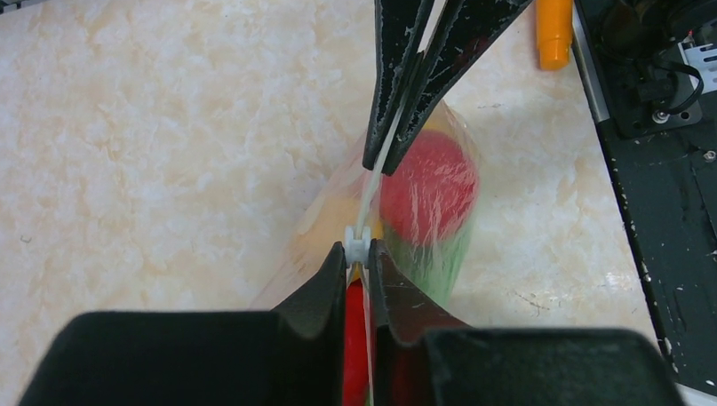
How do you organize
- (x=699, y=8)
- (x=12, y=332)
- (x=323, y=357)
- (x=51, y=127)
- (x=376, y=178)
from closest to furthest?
1. (x=323, y=357)
2. (x=376, y=178)
3. (x=699, y=8)
4. (x=12, y=332)
5. (x=51, y=127)

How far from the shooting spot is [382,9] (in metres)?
0.102

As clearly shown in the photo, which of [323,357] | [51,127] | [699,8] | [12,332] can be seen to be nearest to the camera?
[323,357]

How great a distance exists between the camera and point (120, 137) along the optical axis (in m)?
0.459

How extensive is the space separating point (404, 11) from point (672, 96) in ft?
1.217

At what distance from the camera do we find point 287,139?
0.421 m

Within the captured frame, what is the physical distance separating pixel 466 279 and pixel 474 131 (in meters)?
0.147

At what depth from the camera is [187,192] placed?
1.418 feet

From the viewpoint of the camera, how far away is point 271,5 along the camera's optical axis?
45.0 cm

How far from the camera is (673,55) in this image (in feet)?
1.156

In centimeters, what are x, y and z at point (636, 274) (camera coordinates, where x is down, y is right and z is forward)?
(6.4, 25.1, 34.2)

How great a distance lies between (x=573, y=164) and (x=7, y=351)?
2.132ft

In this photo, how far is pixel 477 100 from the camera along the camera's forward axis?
0.391 meters

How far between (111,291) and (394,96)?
1.457 feet

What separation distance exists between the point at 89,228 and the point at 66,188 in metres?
0.063

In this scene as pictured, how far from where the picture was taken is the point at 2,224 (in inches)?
18.53

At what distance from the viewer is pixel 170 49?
0.466m

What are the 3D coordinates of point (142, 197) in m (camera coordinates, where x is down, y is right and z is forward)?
(-0.006, -0.249, 0.441)

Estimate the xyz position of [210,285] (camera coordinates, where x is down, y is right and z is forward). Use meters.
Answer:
(0.088, -0.158, 0.411)

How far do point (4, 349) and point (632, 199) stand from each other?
68.9 cm

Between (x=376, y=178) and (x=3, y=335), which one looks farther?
(x=3, y=335)

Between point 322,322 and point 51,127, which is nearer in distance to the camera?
point 322,322

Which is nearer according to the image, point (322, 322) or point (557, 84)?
point (322, 322)
